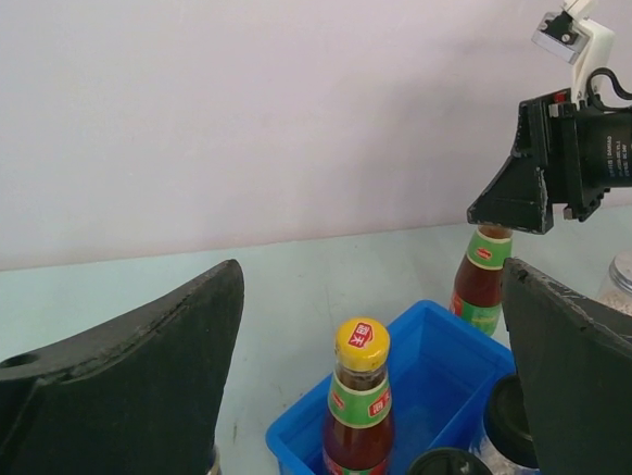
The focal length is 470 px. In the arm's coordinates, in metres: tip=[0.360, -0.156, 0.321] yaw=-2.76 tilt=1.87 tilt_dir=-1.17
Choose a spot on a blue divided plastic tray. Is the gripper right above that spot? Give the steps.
Blue divided plastic tray: pixel (450, 363)
Spot straight below the gripper: below the picture
Error right in the picture: about 0.088 m
Error up in the picture: about 0.188 m
Picture right, in the arm's axes = (cos(yaw), sin(yaw)) = (cos(-2.76), sin(-2.76)) = (-0.928, -0.372)
Picture up, in the arm's axes = (-sin(yaw), cos(yaw)) = (0.372, -0.928)
Move = error right * picture right + error up * picture up = 0.088 * (-0.928, -0.372) + 0.188 * (0.372, -0.928) = (-0.012, -0.207) m
Target = tip + move = (0.360, -0.156) + (-0.012, -0.207) = (0.348, -0.363) m
Distance to move = sqrt((-0.012)^2 + (-0.207)^2) = 0.207 m
Lined up (within 0.02 m)? 0.207 >= 0.02, so no
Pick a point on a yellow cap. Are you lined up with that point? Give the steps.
Yellow cap: pixel (363, 339)
Spot straight below the gripper: below the picture
Error right in the picture: about -0.001 m
Error up in the picture: about 0.073 m
Picture right, in the arm's axes = (cos(yaw), sin(yaw)) = (cos(-2.76), sin(-2.76)) = (-0.928, -0.372)
Picture up, in the arm's axes = (-sin(yaw), cos(yaw)) = (0.372, -0.928)
Move = error right * picture right + error up * picture up = -0.001 * (-0.928, -0.372) + 0.073 * (0.372, -0.928) = (0.028, -0.067) m
Target = tip + move = (0.360, -0.156) + (0.028, -0.067) = (0.388, -0.223) m
Distance to move = sqrt(0.028^2 + (-0.067)^2) = 0.073 m
Lined up (within 0.02 m)? 0.073 >= 0.02, so no
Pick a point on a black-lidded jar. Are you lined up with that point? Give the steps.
Black-lidded jar: pixel (504, 445)
Spot straight below the gripper: below the picture
Error right in the picture: about 0.101 m
Error up in the picture: about 0.066 m
Picture right, in the arm's axes = (cos(yaw), sin(yaw)) = (cos(-2.76), sin(-2.76)) = (-0.928, -0.372)
Picture up, in the arm's axes = (-sin(yaw), cos(yaw)) = (0.372, -0.928)
Move = error right * picture right + error up * picture up = 0.101 * (-0.928, -0.372) + 0.066 * (0.372, -0.928) = (-0.069, -0.099) m
Target = tip + move = (0.360, -0.156) + (-0.069, -0.099) = (0.291, -0.255) m
Distance to move = sqrt((-0.069)^2 + (-0.099)^2) = 0.121 m
Lined up (within 0.02 m)? 0.121 >= 0.02, so no
